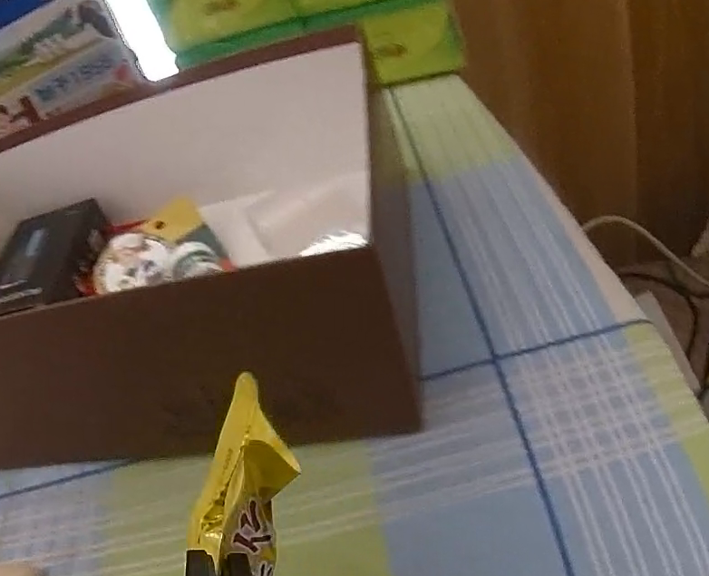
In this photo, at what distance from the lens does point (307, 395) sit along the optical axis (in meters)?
0.311

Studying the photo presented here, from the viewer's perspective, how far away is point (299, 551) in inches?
11.51

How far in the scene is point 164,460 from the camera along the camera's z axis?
35.3 centimetres

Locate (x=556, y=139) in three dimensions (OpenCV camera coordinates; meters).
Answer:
(0.256, -0.190, 0.813)

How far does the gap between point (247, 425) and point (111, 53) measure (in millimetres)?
543

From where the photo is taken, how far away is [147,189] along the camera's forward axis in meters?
0.516

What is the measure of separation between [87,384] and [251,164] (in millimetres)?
247

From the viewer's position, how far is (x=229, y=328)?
28.2 cm

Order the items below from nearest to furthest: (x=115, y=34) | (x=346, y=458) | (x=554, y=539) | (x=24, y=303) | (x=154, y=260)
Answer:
(x=554, y=539) < (x=346, y=458) < (x=24, y=303) < (x=154, y=260) < (x=115, y=34)

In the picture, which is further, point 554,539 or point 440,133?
point 440,133

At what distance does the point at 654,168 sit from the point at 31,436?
32.73 inches

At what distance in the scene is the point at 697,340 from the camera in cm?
73.3

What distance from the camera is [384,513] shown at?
29.8 cm

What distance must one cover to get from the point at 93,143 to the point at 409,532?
37.3 cm

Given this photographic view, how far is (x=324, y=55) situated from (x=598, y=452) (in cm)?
30.4

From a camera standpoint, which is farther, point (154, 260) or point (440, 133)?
point (440, 133)

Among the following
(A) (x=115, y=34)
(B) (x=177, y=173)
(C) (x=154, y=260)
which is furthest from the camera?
(A) (x=115, y=34)

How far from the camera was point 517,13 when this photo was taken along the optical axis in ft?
2.307

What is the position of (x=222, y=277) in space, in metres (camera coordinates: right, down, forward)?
(-0.051, -0.005, 0.262)

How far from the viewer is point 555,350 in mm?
348

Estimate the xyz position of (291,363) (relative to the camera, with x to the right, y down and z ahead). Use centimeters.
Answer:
(-2.8, 3.3, 29.6)

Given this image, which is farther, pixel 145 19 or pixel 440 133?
pixel 145 19

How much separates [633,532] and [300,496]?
15.9 cm
